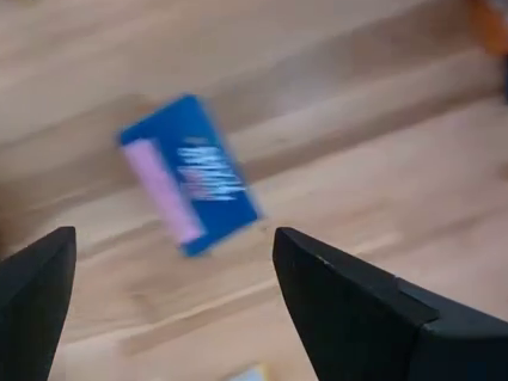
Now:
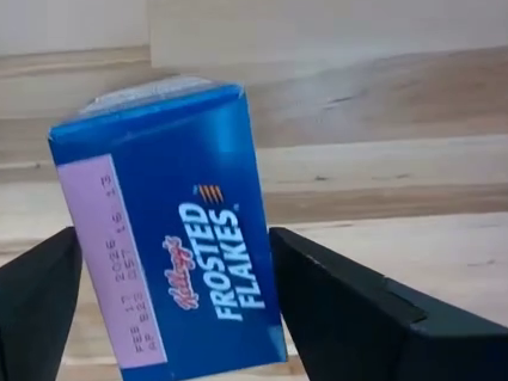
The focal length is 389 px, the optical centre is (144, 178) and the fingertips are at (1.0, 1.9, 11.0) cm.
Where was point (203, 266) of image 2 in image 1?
[209, 176]
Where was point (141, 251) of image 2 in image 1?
[176, 177]
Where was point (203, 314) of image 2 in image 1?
[217, 201]
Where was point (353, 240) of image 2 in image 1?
[316, 177]
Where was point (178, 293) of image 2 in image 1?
[197, 193]
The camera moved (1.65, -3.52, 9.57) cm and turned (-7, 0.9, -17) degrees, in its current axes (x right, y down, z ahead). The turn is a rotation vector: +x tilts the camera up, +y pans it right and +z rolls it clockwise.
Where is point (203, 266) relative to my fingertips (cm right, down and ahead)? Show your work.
Match in image 1: (209, 176)
Lens distortion: small
Without the rotation = (209, 176) rotated by (7, -0.9, 17) degrees = (208, 147)
Parallax in y = 147 − 266 = -119 px
Pixels from centre = 147 − 178 = -31 px
Depth = (focal length × move down − pixels from centre × move ahead) / parallax = (389 × (-3.52) − (-31) × 9.57) / (-119) = (-1369.28 − (-296.67)) / (-119) = -1072.61 / (-119) = 9.0 cm
Right of the camera = (x − centre x) × depth / focal length = (203 − 144) × 9.0 / 389 = 1.4 cm
Down from the camera = (y − centre y) × depth / focal length = (266 − 178) × 9.0 / 389 = 2.0 cm
Offset = (right, down, depth) − fingertips = (1.4, 2.0, 9.0) − (1.0, 1.9, 11.0) = (0.4, 0.1, -2.0) cm
Between the fingers? yes
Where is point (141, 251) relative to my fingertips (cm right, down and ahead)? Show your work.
Match in image 1: (176, 177)
Lens distortion: small
Without the rotation = (176, 177) rotated by (7, -0.9, 17) degrees = (176, 139)
Parallax in y = 139 − 251 = -112 px
Pixels from centre = 139 − 178 = -39 px
Depth = (focal length × move down − pixels from centre × move ahead) / parallax = (389 × (-3.52) − (-39) × 9.57) / (-112) = (-1369.28 − (-373.23)) / (-112) = -996.05 / (-112) = 8.9 cm
Right of the camera = (x − centre x) × depth / focal length = (141 − 144) × 8.9 / 389 = -0.1 cm
Down from the camera = (y − centre y) × depth / focal length = (251 − 178) × 8.9 / 389 = 1.7 cm
Offset = (right, down, depth) − fingertips = (-0.1, 1.7, 8.9) − (1.0, 1.9, 11.0) = (-1.1, -0.2, -2.1) cm
Between the fingers? yes
